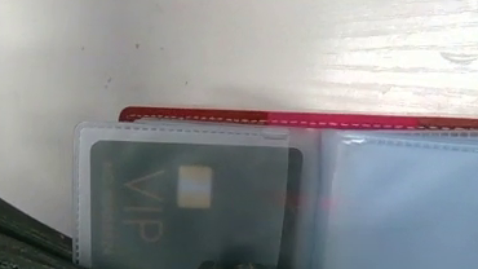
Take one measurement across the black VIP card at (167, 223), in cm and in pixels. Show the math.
Actual size: about 5.6 cm
Endpoints: (90, 220), (294, 229)
Size in the image = sqrt((294 - 90)^2 + (229 - 220)^2) = 204 px
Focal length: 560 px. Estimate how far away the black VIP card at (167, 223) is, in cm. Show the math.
Depth = focal length * actual size / size in the image = 560 * 5.6 / 204 = 15.4 cm
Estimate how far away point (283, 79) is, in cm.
16.0
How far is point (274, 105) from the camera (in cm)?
16.2
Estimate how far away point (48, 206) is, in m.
0.225
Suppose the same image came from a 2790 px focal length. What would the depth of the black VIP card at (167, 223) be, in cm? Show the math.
Depth = focal length * actual size / size in the image = 2790 * 5.6 / 204 = 76.6 cm
